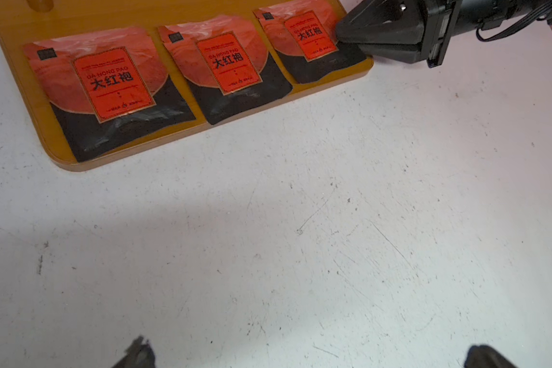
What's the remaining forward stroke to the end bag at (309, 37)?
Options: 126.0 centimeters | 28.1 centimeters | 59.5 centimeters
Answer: 28.1 centimeters
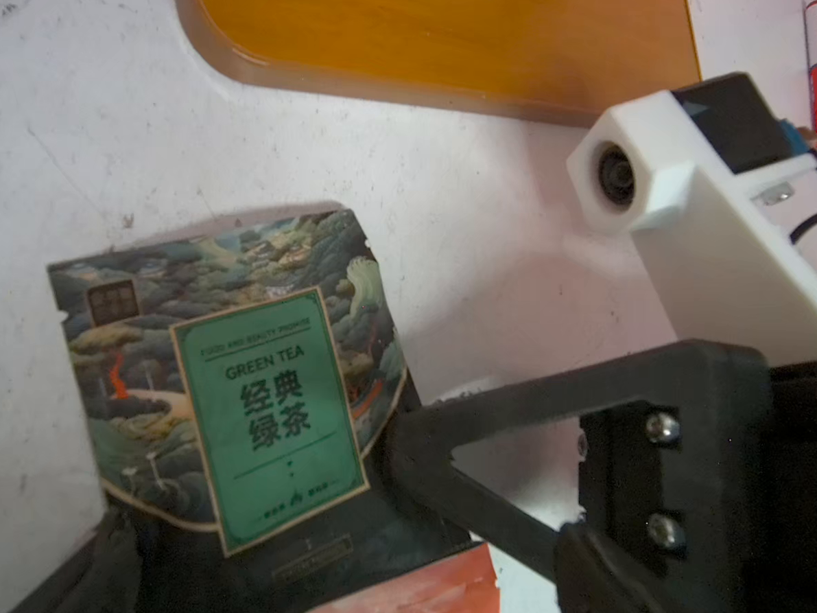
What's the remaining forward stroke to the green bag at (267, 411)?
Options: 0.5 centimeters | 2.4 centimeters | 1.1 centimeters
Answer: 2.4 centimeters
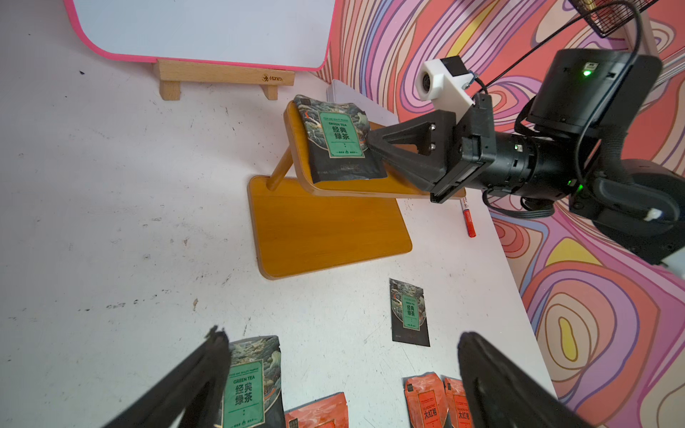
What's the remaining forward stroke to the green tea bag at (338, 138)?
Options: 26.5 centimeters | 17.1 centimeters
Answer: 17.1 centimeters
